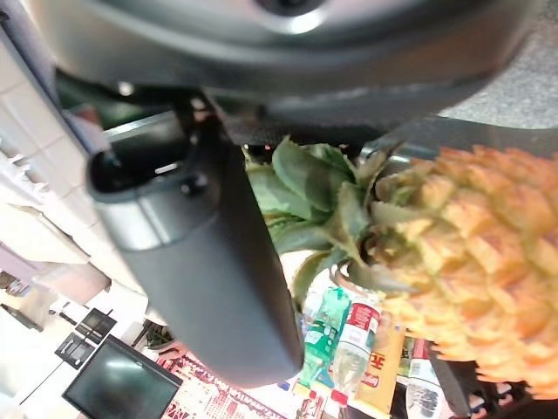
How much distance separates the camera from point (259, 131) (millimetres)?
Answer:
69 millimetres
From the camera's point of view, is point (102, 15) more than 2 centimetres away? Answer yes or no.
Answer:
yes
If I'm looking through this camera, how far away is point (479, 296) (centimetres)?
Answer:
10.1 centimetres
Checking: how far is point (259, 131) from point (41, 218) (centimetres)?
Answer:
140.6 centimetres
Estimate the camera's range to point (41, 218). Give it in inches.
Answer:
42.8 inches
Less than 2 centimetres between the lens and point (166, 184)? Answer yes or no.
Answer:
no
